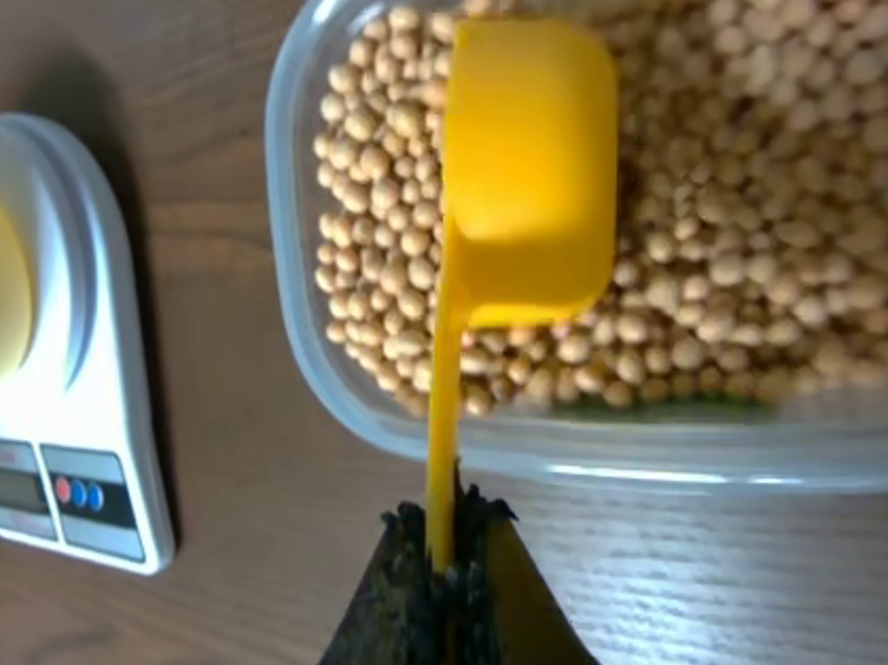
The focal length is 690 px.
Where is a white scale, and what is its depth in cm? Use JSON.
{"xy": [60, 441], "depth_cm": 33.0}
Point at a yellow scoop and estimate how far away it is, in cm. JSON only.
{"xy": [530, 115], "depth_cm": 12.0}
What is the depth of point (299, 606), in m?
0.287
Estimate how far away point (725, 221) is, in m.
0.141
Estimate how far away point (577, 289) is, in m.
0.124
